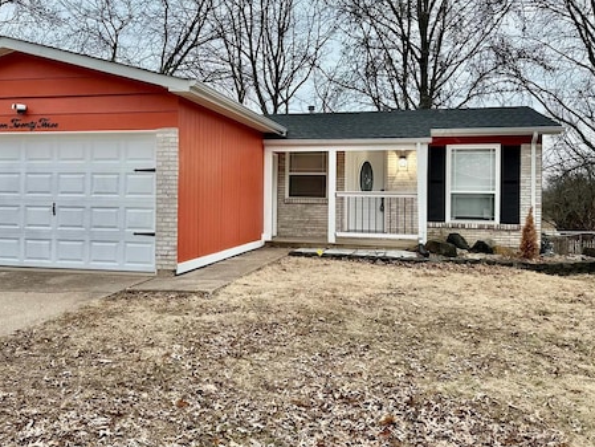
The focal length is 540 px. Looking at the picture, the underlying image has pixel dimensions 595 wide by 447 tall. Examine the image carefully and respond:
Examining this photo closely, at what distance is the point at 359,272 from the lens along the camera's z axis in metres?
9.04

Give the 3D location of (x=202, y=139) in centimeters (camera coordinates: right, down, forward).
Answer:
(-157, -138, 871)

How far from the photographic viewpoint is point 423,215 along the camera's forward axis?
11.7 m

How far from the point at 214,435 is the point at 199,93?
561 centimetres

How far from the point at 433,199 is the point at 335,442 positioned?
969 cm

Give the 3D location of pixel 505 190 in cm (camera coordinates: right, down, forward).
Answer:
(441, -73, 1202)

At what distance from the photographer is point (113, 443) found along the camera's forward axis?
3043 millimetres

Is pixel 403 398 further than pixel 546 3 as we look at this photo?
No

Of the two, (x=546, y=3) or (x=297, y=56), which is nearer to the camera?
(x=546, y=3)

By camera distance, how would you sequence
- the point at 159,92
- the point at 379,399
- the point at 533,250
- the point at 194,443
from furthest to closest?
the point at 533,250
the point at 159,92
the point at 379,399
the point at 194,443

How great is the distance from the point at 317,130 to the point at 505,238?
4700 millimetres

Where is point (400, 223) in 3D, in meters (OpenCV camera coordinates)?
(2.40, -0.02, 13.02)

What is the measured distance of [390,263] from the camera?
10305 millimetres

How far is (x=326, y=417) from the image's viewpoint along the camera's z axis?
3.55 meters

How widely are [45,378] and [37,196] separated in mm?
5236

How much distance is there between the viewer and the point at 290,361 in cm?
454

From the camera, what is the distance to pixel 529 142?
38.8 feet

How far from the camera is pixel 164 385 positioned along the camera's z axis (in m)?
3.90

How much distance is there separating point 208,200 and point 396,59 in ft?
48.9

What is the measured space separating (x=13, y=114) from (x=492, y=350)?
7591 mm

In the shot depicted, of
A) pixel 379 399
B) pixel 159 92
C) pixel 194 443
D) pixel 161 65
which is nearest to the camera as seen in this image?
pixel 194 443

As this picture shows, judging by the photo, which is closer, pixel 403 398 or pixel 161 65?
pixel 403 398

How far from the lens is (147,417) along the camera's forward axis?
3.39 metres
